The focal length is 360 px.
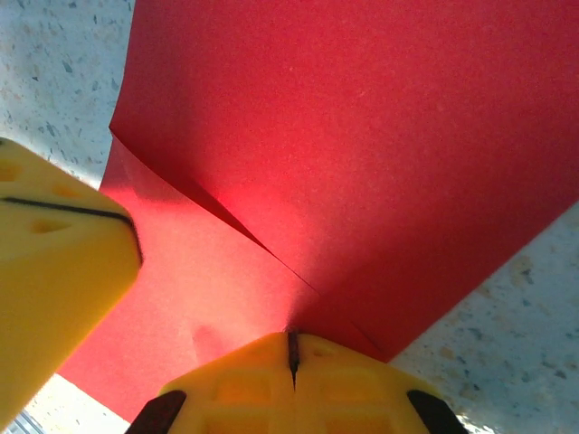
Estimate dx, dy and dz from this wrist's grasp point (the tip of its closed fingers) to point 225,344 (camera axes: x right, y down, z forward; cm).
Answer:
(-2.1, 0.3, 1.5)

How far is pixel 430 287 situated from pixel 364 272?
0.013m

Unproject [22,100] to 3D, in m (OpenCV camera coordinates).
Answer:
(-0.094, -0.042, 0.122)

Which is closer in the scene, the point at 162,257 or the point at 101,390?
the point at 162,257

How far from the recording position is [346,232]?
7.4cm

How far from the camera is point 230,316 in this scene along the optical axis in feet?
0.336

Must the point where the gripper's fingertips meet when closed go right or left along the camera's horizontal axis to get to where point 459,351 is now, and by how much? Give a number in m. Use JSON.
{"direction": "right", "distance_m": 0.032}

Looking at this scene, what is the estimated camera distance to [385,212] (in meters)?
0.068

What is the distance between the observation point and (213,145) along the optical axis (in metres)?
0.084

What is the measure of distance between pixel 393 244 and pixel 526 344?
0.029m

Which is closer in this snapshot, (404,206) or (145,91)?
(404,206)

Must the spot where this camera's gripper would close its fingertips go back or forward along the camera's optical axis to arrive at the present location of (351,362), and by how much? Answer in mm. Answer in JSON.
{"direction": "back", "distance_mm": 20}

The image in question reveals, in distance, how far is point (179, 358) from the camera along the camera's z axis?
126 mm

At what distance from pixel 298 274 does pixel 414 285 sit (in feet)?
0.088

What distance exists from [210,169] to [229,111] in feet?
0.052

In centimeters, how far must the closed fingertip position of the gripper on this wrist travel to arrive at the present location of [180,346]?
5.0

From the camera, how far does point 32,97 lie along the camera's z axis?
0.118 m

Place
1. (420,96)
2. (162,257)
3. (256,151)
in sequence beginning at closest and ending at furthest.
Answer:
1. (420,96)
2. (256,151)
3. (162,257)

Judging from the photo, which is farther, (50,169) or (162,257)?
(162,257)

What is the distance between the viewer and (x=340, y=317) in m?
0.082

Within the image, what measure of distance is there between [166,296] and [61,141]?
0.063 metres

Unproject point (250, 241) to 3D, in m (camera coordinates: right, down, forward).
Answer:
(-0.010, 0.005, 0.088)

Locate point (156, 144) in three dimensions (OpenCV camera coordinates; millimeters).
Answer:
(-36, -20, 94)

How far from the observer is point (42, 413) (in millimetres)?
259

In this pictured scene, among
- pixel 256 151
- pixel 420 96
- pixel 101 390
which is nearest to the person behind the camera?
pixel 420 96

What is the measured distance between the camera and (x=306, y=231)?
0.079m

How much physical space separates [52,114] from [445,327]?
13.1 cm
